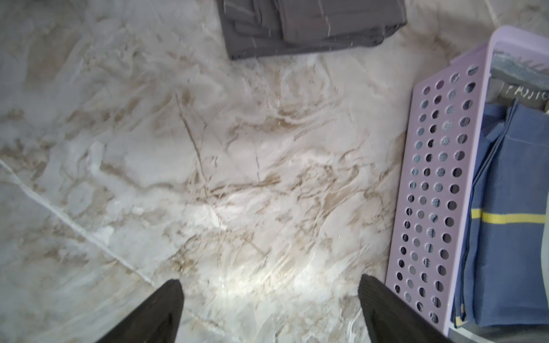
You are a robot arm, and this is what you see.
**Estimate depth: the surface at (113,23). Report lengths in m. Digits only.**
0.184

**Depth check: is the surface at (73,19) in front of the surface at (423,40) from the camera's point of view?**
Yes

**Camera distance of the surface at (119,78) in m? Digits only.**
0.187

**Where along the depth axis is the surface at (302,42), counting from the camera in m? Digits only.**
0.197

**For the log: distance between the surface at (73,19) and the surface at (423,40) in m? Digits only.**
0.379

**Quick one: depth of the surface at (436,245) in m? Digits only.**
0.187

